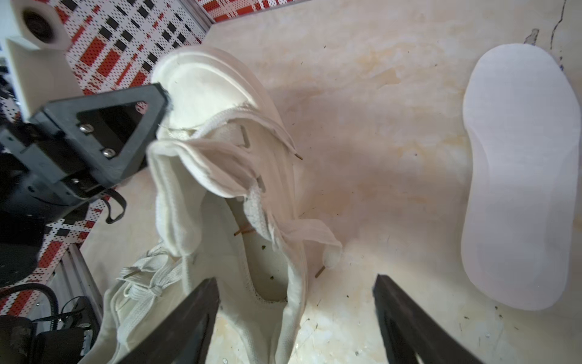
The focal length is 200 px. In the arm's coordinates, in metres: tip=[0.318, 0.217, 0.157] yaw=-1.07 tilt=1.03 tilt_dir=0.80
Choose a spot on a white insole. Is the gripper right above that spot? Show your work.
White insole: at (519, 177)
Where the gripper would land: (356, 298)
Error right in the image ≈ 0.160 m
Error up in the image ≈ 0.090 m
Image right, in the arm's axes = (cos(yaw), sin(yaw)) = (cos(-1.07), sin(-1.07)) = (0.480, -0.877)
Image up, in the arm's axes = (-sin(yaw), cos(yaw)) = (0.877, 0.480)
Move = error right · image right + error up · image up = 0.160 · (0.480, -0.877) + 0.090 · (0.877, 0.480) = (0.156, -0.097) m
Target = tip + move = (0.318, 0.217) + (0.156, -0.097) = (0.474, 0.120) m
Distance to move = √(0.156² + (-0.097)²) = 0.184 m
Lined up (within 0.02 m)? 0.184 ≥ 0.02, so no
